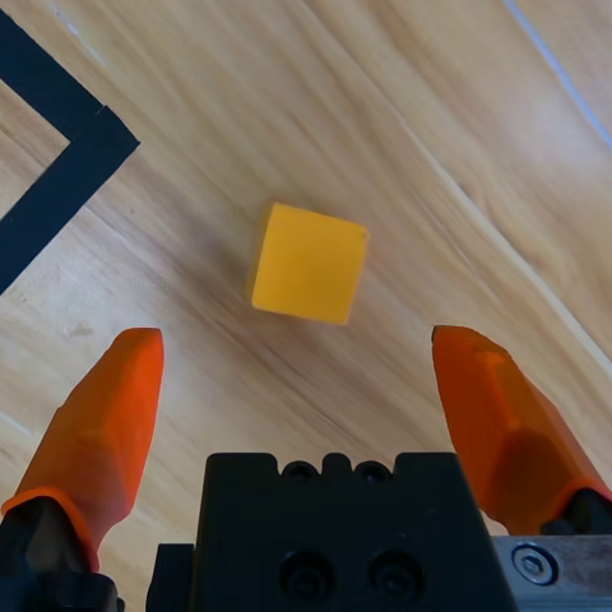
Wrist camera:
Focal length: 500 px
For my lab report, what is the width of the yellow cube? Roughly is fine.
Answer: around 39 mm
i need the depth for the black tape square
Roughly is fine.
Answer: around 206 mm
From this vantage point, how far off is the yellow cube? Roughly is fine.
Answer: around 186 mm
